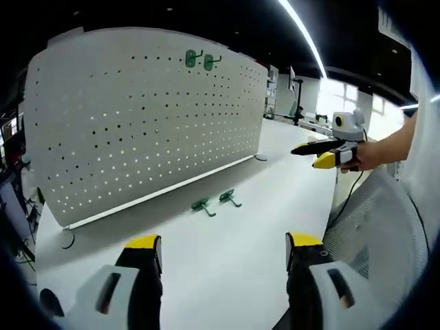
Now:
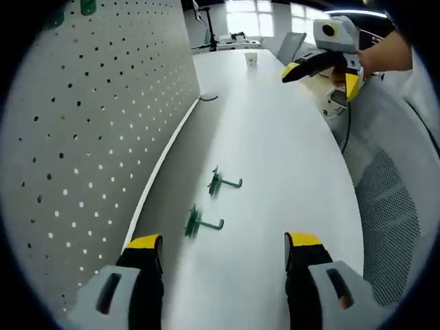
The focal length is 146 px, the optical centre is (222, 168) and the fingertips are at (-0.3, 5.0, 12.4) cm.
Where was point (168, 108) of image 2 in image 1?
[222, 151]
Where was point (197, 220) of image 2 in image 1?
[203, 206]
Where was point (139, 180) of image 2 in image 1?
[174, 178]
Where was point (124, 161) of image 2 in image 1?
[171, 162]
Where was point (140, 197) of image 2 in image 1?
[170, 186]
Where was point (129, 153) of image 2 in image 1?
[177, 160]
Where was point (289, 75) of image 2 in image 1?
[297, 149]
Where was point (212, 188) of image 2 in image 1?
[223, 199]
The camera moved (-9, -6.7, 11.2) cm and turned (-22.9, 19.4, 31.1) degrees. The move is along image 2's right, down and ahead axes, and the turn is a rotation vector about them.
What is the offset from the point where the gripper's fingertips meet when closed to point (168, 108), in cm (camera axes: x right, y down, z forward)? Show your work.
Same point in image 1: (222, 151)
Lens distortion: too large to triangulate
Depth ≈ 26.2 cm
Right of the camera ≈ -10.9 cm
Down from the camera ≈ -12.0 cm
Offset = (right, down, depth) − fingertips = (-10.9, -12.0, 26.2) − (-0.3, 5.0, 12.4) = (-10.6, -17.0, 13.8) cm
Between the fingers? no
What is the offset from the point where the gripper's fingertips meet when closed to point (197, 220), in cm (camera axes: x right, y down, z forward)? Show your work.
Same point in image 1: (203, 206)
Lens distortion: small
Corrected for the turn = (203, 206) rotated by (22.9, -19.4, -31.1) degrees = (161, 168)
Disparity in y = 168 − 220 = -52 px
Pixels from centre = 168 − 168 = 0 px
Depth = (focal length × move down − pixels from centre × move ahead) ÷ disparity = (146 × (-6.7) − 0 × 11.2) ÷ (-52) = (-978.2 − 0) ÷ (-52) = -978.2 ÷ (-52) = 18.8 cm
Right of the camera ≈ -3.4 cm
Down from the camera ≈ 7.2 cm
Offset = (right, down, depth) − fingertips = (-3.4, 7.2, 18.8) − (-0.3, 5.0, 12.4) = (-3.1, 2.2, 6.4) cm
Between the fingers? no
